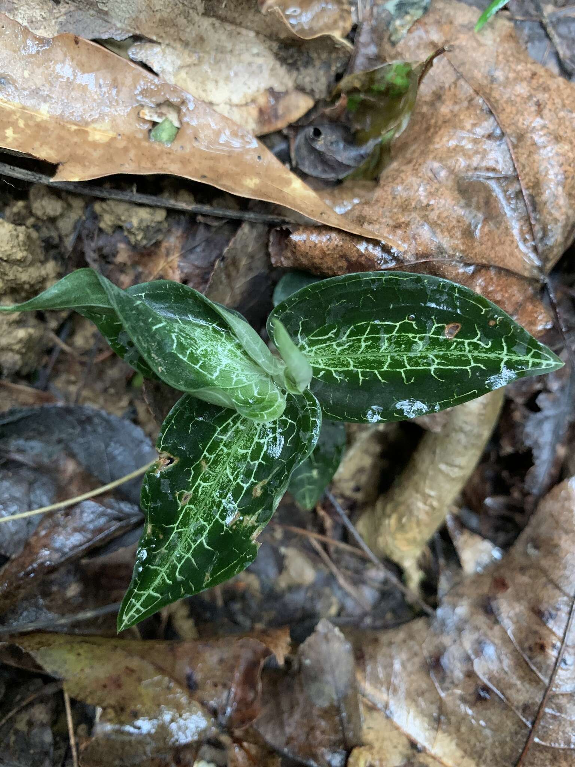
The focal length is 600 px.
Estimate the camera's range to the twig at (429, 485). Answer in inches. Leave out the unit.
4.6

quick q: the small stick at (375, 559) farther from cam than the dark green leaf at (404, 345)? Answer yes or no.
Yes

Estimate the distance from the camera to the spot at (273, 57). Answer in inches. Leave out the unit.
4.1

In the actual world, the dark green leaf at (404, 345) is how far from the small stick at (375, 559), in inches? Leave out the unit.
2.1

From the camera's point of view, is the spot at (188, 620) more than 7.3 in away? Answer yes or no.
No

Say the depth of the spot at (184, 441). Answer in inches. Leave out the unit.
3.4

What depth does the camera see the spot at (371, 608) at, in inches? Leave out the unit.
4.7

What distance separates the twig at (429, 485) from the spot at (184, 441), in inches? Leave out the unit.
2.1

